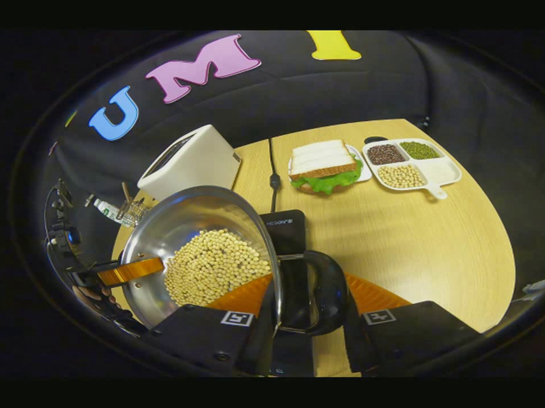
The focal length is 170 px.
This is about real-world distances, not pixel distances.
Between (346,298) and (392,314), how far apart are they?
3.8 cm

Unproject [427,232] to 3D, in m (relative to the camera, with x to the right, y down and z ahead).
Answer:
(0.183, 0.034, 0.138)

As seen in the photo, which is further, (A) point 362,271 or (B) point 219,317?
(A) point 362,271

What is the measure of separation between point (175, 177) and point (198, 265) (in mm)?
150

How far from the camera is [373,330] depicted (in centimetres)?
4.0

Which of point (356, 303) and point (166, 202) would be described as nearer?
point (356, 303)

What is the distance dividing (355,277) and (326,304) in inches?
1.65

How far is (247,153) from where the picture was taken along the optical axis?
42.6 centimetres

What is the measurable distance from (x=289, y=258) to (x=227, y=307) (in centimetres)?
9.0

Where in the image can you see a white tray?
(441, 170)

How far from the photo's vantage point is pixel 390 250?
5.94 inches

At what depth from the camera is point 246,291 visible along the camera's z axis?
0.103 metres

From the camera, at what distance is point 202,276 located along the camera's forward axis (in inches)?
7.27

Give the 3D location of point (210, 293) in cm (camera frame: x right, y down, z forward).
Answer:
(-8.1, 11.5, 16.6)

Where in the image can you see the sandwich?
[325, 164]

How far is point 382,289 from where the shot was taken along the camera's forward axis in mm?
82

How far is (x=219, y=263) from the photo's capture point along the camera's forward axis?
0.191 m

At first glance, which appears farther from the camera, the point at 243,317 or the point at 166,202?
the point at 166,202

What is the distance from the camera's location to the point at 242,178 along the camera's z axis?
0.357 meters
